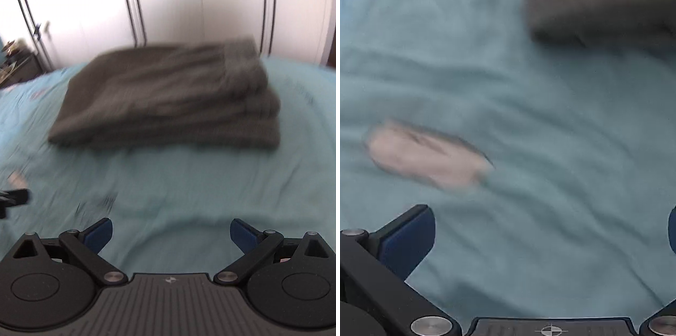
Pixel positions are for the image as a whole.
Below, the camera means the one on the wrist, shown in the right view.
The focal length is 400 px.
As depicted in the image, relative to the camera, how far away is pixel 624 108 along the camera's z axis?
0.840 ft

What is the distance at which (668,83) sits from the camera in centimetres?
25.8

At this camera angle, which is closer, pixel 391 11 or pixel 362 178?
pixel 362 178

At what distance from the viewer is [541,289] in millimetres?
223

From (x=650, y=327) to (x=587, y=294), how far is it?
0.532 feet

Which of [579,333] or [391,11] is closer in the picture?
[579,333]

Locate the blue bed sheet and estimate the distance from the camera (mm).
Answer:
(548, 107), 263 mm

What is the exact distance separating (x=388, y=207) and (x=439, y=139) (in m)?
0.06

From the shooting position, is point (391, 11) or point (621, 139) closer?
point (621, 139)

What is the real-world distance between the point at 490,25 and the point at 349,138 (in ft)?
0.45

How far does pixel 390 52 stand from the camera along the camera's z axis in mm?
316

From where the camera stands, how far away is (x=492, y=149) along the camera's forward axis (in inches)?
10.17

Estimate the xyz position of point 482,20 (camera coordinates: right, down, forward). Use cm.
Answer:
(-2.1, -11.4, 30.5)

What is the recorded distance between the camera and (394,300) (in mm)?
75

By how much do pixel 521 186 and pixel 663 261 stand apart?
0.09 metres

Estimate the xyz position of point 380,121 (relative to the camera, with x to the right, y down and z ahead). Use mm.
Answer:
(-95, -32, 290)

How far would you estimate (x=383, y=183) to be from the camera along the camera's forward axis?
0.27 meters

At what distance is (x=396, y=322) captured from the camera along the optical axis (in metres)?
0.07
